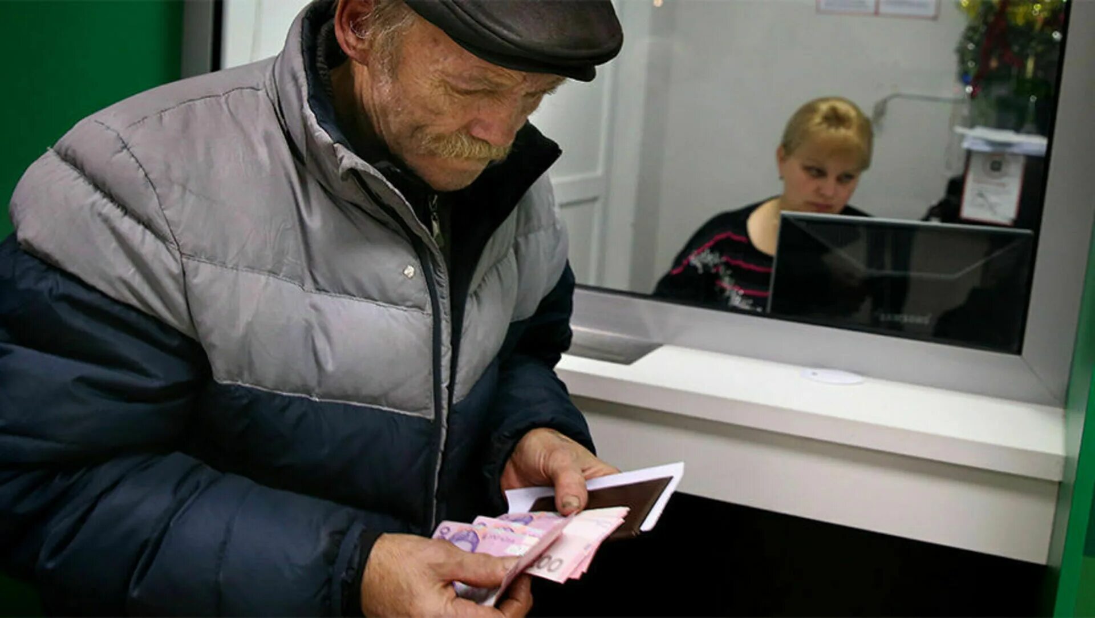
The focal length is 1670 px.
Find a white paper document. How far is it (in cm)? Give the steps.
Location: (609, 481)
Endpoints: (506, 499), (679, 481)
Size in pixels = sqrt((679 - 506)^2 + (499 - 481)^2) = 174 px
Physical size: about 21.6 cm
Depth = focal length * physical size / size in pixels = 1670 * 21.6 / 174 = 207.3 cm
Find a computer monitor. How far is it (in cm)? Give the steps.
Location: (903, 278)
Endpoints: (774, 265), (1028, 291)
Size in pixels = sqrt((1028 - 774)^2 + (291 - 265)^2) = 255 px
Physical size: about 41.9 cm
Depth = focal length * physical size / size in pixels = 1670 * 41.9 / 255 = 274.4 cm
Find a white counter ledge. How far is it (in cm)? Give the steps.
Location: (832, 447)
Endpoints: (561, 377), (1055, 491)
Size in pixels = sqrt((1055 - 561)^2 + (491 - 377)^2) = 507 px
Physical size: about 75.6 cm
Depth = focal length * physical size / size in pixels = 1670 * 75.6 / 507 = 249.0 cm
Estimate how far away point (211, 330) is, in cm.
180.2
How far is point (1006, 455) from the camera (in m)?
2.363
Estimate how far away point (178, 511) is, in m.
1.803
